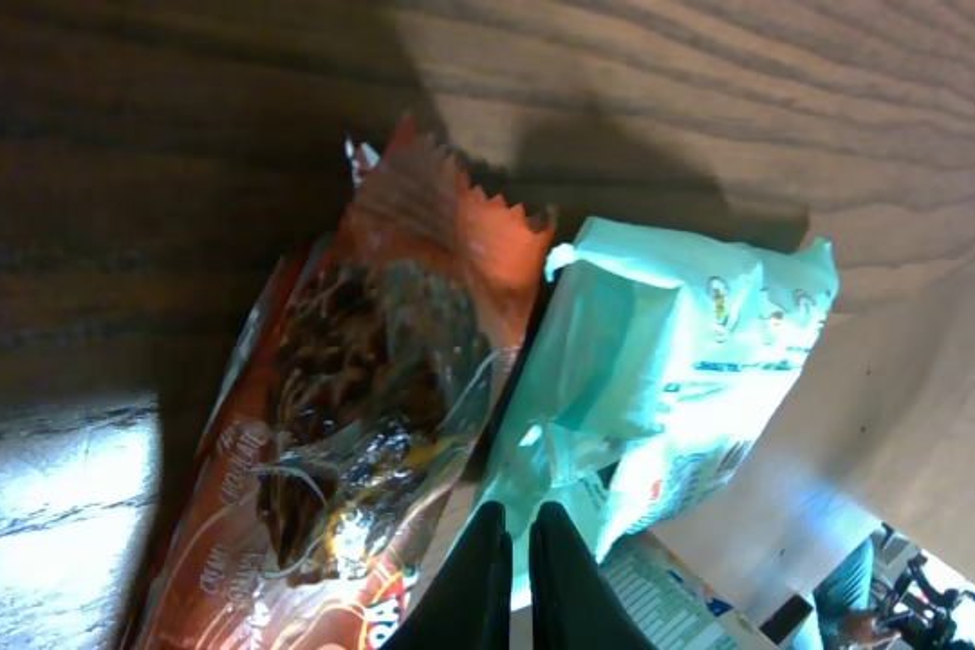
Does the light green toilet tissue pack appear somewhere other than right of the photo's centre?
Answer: no
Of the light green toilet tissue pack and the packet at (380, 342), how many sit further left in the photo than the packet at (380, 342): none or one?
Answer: none
